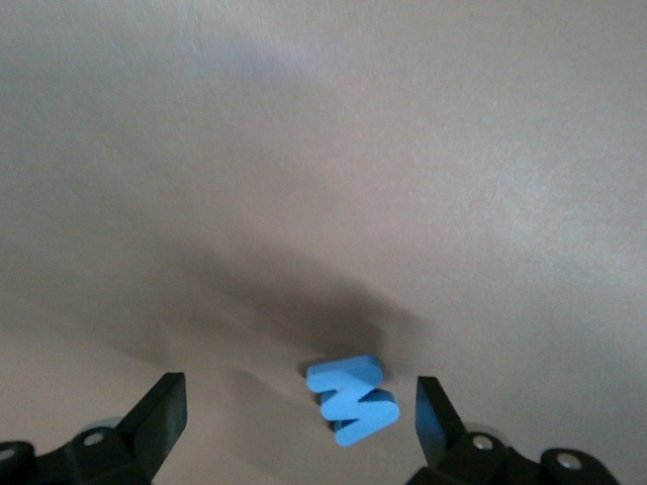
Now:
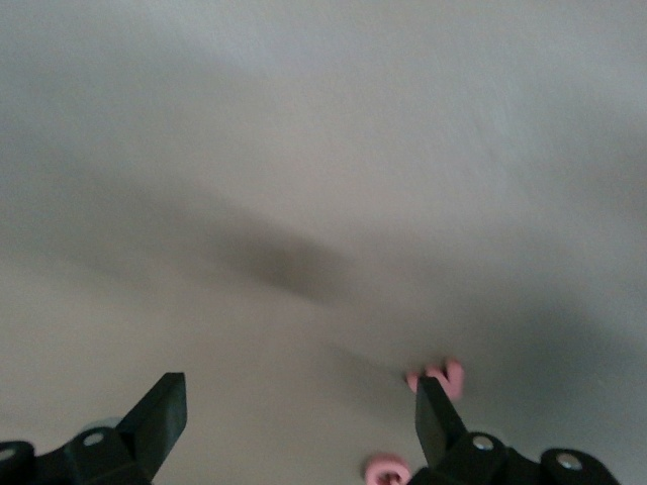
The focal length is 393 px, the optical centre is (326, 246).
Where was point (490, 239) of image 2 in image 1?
[496, 385]
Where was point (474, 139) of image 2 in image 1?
[484, 256]
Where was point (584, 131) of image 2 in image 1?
[633, 259]
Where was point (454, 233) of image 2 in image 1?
[447, 373]
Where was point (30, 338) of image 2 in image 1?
out of view
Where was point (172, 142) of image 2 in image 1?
[74, 222]
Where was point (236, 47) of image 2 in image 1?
[166, 108]
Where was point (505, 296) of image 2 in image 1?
hidden
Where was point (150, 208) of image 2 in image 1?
[40, 303]
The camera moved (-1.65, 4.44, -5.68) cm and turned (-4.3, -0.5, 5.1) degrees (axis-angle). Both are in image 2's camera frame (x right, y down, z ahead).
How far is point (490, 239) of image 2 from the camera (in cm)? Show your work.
Match in image 1: (496, 385)
Lens distortion: small
Corrected for the turn = (496, 385) rotated by (4.3, 0.5, -5.1) degrees = (507, 338)
Shift in y = 338 - 239 = 99 px
Pixels from centre = 338 - 246 = 92 px
Depth = (focal length * move down - pixels from centre * move ahead) / shift = (393 * 4.44 - 92 * (-5.68)) / 99 = (1744.92 - (-522.56)) / 99 = 2267.48 / 99 = 22.9 cm
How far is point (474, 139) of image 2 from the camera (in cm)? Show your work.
Match in image 1: (484, 256)
Lens distortion: small
Corrected for the turn = (484, 256) rotated by (4.3, 0.5, -5.1) degrees = (487, 212)
Shift in y = 212 - 139 = 73 px
Pixels from centre = 212 - 246 = -34 px
Depth = (focal length * move down - pixels from centre * move ahead) / shift = (393 * 4.44 - (-34) * (-5.68)) / 73 = (1744.92 - 193.12) / 73 = 1551.8 / 73 = 21.3 cm
